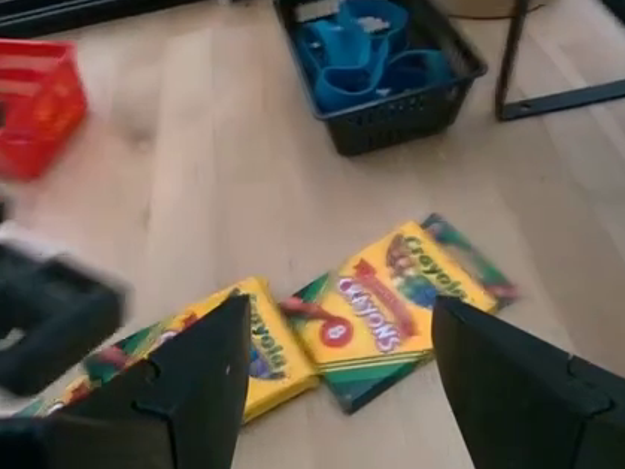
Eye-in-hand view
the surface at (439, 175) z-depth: 12.8 in
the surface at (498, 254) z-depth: 11.2 in
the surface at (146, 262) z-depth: 12.5 in
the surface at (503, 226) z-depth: 11.6 in
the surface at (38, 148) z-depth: 14.7 in
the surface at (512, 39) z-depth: 11.8 in
